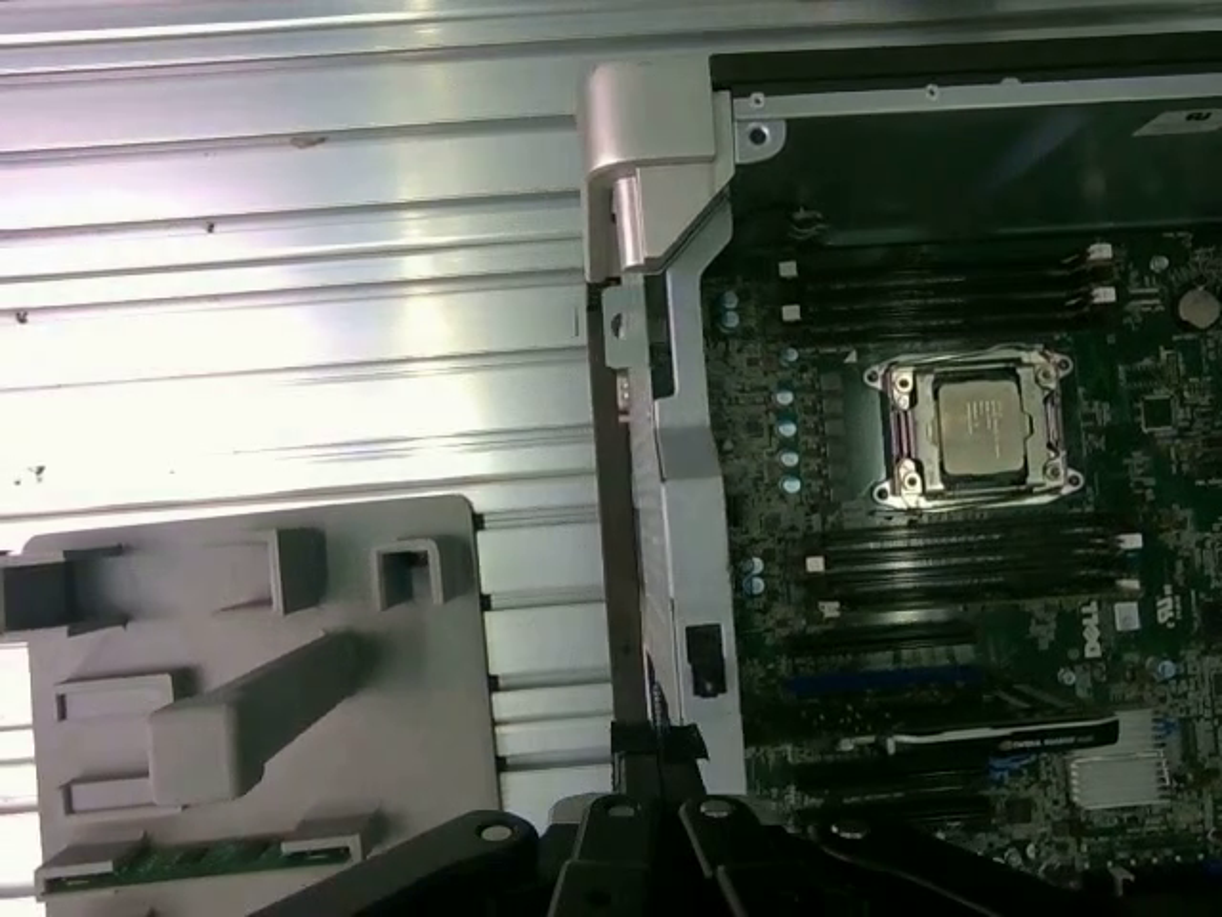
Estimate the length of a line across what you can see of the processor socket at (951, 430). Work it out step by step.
Physical span ≈ 8.3 cm
Opposite edges: (889, 436), (1060, 421)
Apparent span = √((1060 - 889)² + (436 - 421)²) = 172 px
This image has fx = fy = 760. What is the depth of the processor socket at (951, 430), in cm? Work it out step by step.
Distance = focal length × physical span / apparent span = 760 × 8.3 / 172 = 36.7 cm
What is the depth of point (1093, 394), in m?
0.363
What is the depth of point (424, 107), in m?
0.379
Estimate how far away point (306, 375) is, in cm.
37.4
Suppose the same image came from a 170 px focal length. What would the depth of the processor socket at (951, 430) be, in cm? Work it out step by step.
Distance = focal length × physical span / apparent span = 170 × 8.3 / 172 = 8.2 cm
